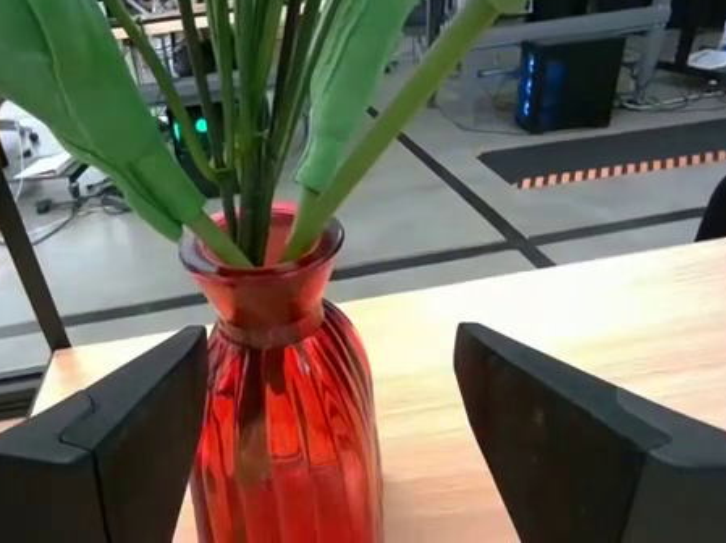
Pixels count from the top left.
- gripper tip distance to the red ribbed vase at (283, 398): 2cm
